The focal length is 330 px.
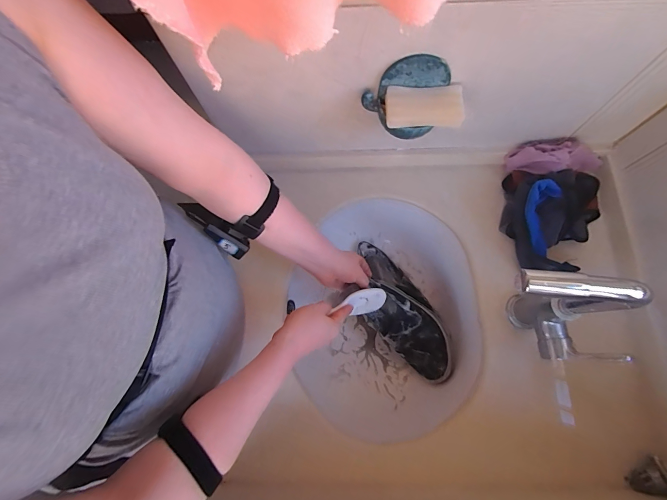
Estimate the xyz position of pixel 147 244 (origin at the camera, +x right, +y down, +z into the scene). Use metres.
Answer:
(-0.158, -0.005, 0.283)

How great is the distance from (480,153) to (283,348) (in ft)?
1.573

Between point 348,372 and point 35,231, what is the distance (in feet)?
1.900

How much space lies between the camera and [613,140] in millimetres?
568

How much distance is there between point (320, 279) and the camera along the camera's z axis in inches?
21.93

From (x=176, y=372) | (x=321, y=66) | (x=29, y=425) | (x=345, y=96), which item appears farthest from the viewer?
(x=345, y=96)

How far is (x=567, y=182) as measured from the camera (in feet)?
1.816

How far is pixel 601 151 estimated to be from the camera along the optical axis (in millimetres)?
594

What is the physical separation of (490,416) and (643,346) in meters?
0.253

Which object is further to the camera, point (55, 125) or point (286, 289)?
point (286, 289)

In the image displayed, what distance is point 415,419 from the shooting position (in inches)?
24.76

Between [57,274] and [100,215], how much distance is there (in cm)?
5.2

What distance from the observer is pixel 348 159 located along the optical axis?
62.7cm

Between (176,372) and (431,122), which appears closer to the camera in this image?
(176,372)

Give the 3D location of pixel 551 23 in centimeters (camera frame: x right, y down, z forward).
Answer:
(23.9, -24.9, 36.5)

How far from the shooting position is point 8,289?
0.622ft

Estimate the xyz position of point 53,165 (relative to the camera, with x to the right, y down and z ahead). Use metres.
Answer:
(-0.178, -0.054, 0.211)

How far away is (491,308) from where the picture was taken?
23.02 inches

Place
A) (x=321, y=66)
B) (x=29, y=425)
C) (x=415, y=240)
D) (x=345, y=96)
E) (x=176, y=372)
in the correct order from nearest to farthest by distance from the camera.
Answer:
(x=29, y=425)
(x=176, y=372)
(x=321, y=66)
(x=345, y=96)
(x=415, y=240)

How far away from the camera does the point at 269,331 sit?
58.8 centimetres

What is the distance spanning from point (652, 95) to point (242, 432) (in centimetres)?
68.1

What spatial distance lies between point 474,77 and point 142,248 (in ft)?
1.452

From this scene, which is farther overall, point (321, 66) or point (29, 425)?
point (321, 66)
